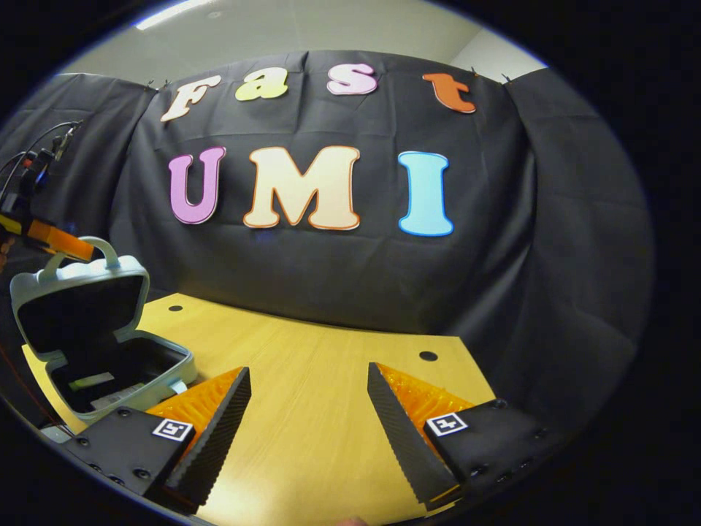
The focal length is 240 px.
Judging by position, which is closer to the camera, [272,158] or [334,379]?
[334,379]

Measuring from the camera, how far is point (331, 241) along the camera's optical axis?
2.279 ft

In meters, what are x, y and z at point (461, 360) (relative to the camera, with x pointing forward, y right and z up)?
(0.544, 0.321, -0.295)

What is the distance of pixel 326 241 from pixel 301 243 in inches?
3.00

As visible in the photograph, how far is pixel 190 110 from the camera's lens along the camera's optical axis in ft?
1.999

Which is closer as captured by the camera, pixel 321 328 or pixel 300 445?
pixel 300 445

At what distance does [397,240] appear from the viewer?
2.288 ft

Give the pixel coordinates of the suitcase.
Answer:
[109,358]

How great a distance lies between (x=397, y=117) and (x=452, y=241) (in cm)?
50.3

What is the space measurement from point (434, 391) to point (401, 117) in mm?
845

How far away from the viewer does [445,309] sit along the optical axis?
29.05 inches

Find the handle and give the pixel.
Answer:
(106, 248)

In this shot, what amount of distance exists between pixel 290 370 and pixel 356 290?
0.350m

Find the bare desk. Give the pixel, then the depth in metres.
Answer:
[308,439], 0.265 metres

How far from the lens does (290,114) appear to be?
2.092 feet

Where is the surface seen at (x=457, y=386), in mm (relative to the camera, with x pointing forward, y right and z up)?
(427, 262, -312)

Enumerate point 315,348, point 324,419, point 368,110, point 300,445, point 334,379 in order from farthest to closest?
1. point 368,110
2. point 315,348
3. point 334,379
4. point 324,419
5. point 300,445

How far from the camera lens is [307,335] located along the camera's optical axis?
62.7 cm

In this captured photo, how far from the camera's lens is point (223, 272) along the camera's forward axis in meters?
0.704

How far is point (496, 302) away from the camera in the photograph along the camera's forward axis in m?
0.735
